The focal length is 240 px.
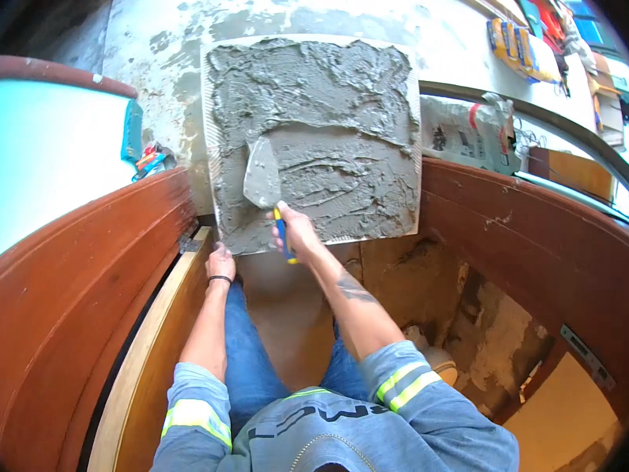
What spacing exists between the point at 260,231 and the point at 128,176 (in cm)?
49.4

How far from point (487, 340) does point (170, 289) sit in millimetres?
1637

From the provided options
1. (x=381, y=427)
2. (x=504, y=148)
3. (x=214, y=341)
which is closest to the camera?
(x=381, y=427)

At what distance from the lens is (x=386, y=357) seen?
0.306 meters

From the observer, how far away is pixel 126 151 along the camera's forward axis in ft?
1.946

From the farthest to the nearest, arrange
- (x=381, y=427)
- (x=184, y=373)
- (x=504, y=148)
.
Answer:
(x=504, y=148) → (x=184, y=373) → (x=381, y=427)

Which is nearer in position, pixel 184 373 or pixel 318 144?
pixel 184 373

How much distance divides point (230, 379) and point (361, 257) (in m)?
0.834

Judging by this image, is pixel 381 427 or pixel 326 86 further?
pixel 326 86

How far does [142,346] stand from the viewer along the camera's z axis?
0.329 m

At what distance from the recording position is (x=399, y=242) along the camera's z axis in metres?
1.090

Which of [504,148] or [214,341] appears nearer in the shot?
[214,341]

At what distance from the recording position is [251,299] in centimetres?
133.2

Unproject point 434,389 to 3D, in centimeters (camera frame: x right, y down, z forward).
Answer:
(15.0, 18.5, 22.5)

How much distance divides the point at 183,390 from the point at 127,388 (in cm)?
10.5

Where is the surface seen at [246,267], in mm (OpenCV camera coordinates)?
(-388, 181, 1338)

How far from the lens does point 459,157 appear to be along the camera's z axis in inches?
24.89

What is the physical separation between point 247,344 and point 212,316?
17.1 centimetres

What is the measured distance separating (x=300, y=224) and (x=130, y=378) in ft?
1.393

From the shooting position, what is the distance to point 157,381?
33.2cm

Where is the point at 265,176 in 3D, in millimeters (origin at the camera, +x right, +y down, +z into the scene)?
(-115, -141, 554)

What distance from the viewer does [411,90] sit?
21.91 inches

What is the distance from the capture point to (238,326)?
22.65 inches
